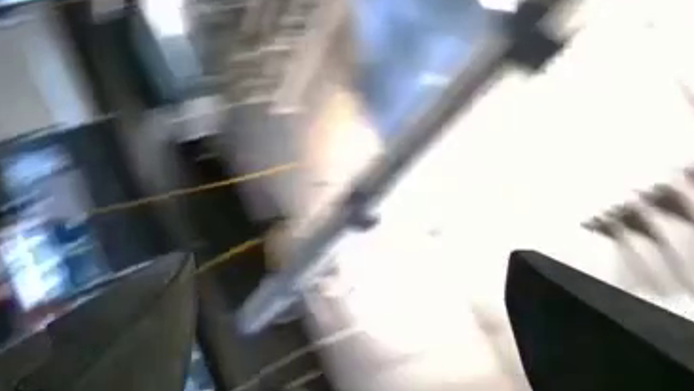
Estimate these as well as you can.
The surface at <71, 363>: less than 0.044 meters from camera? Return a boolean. False
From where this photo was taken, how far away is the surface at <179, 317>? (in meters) Roughly 0.092 meters.
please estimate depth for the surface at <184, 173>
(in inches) About 172.6 inches.
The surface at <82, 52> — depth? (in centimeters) 418.6 centimeters or so.
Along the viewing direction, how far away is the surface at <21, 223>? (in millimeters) Maybe 3772 millimeters.
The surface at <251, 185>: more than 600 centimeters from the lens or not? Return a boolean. False
